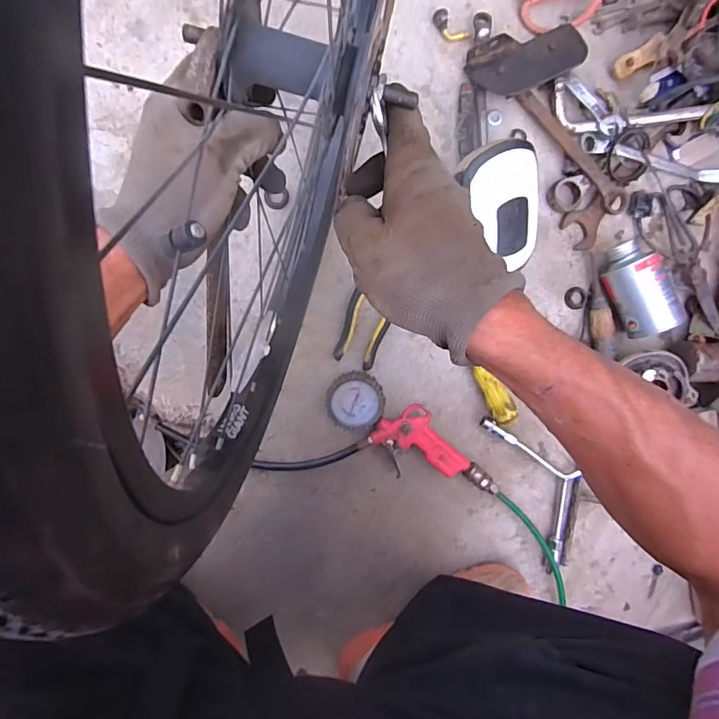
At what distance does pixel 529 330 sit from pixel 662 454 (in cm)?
9.9

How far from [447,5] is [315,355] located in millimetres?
455

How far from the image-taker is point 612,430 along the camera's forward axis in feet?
0.850

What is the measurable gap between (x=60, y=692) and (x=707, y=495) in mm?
416

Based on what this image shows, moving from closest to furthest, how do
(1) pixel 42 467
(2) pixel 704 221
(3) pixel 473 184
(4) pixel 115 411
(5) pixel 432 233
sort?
1. (1) pixel 42 467
2. (4) pixel 115 411
3. (5) pixel 432 233
4. (3) pixel 473 184
5. (2) pixel 704 221

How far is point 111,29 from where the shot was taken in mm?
525

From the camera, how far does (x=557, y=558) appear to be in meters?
0.622

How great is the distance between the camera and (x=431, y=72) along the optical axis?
573 mm

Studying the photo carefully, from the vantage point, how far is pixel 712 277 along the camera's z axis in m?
0.622

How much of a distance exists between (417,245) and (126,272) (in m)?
0.168

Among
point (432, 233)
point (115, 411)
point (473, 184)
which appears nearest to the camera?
point (115, 411)

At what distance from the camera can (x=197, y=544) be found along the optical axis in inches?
9.50

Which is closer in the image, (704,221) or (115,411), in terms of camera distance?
(115,411)

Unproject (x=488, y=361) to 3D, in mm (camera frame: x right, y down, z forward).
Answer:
(69, 1, 254)

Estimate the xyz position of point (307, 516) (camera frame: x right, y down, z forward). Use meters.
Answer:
(-0.070, 0.210, 0.632)

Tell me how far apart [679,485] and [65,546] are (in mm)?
285

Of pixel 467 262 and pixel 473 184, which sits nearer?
pixel 467 262

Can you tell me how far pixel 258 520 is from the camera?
638mm

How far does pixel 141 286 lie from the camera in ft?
0.935

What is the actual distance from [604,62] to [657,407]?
21.44 inches

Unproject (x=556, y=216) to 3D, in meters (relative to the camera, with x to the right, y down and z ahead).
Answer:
(0.250, -0.182, 0.599)

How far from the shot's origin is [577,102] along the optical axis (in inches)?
23.12

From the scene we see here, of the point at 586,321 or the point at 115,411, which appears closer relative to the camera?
the point at 115,411
